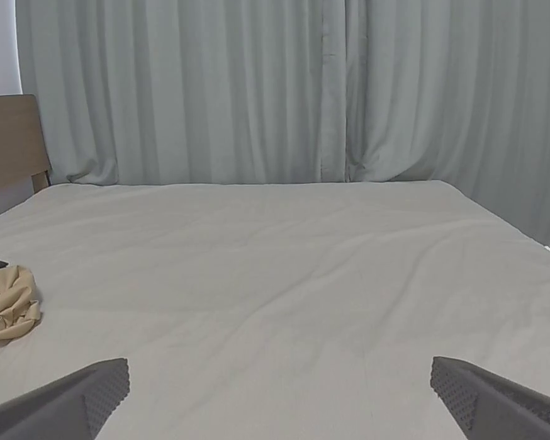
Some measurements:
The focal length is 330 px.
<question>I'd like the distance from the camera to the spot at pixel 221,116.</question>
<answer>1385 mm</answer>
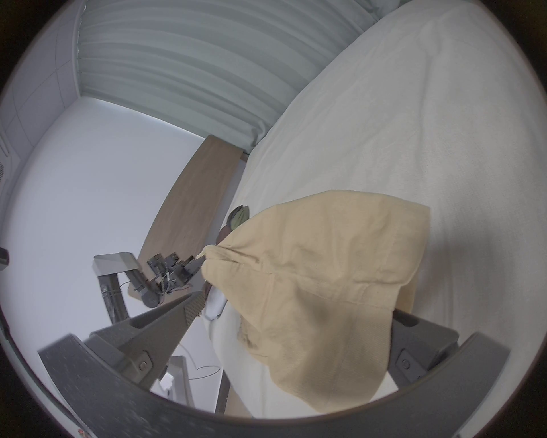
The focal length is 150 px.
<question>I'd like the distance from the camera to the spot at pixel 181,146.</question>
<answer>1178 mm</answer>
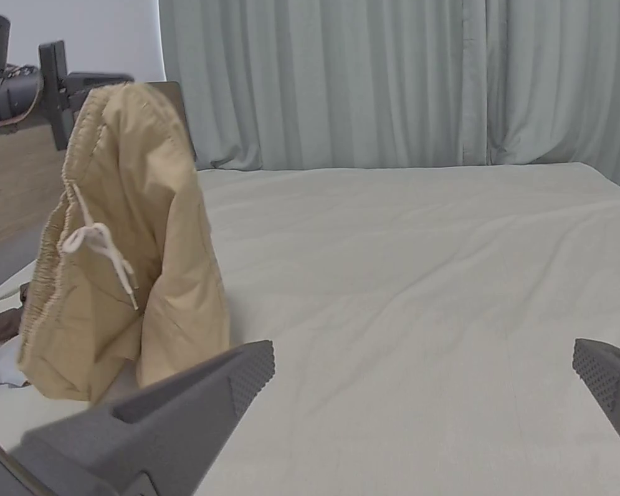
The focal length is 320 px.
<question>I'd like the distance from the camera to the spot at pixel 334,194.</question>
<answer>1157 mm</answer>
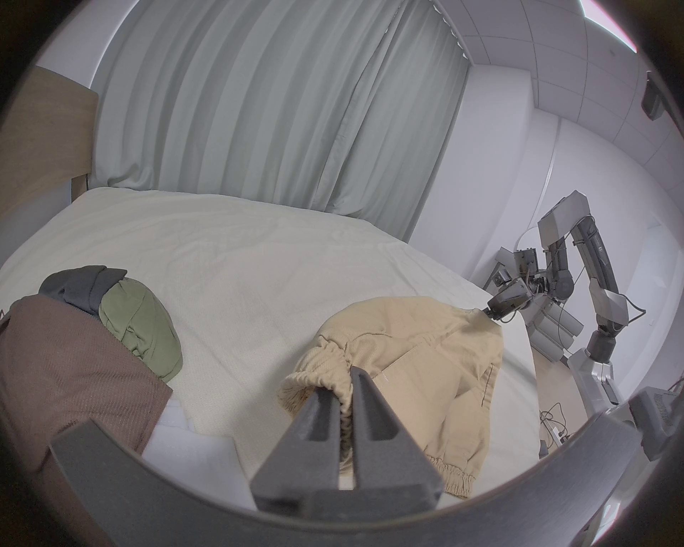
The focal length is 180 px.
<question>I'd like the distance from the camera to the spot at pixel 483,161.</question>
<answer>1559 mm</answer>
